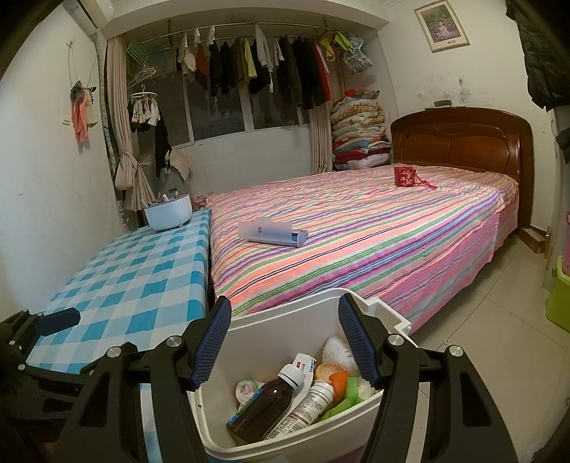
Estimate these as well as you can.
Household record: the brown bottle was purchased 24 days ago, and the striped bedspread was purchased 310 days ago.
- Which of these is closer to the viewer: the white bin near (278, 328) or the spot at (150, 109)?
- the white bin near (278, 328)
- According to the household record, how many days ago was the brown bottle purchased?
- The brown bottle was purchased 24 days ago.
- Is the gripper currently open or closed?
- The gripper is open.
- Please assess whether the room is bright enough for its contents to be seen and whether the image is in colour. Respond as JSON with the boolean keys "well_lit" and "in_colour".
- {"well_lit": true, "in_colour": true}
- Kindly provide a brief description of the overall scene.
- The photograph shows a bedroom with a striped bedspread, a blue checked cloth on an adjoining surface, and clothes hanging from a rail near the window. In the foreground, black gripper fingers are positioned near a white container holding bottles and other items. A stack of folded textiles stands beside the bed, and a framed picture hangs on the wall.
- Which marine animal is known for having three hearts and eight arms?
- The octopus.
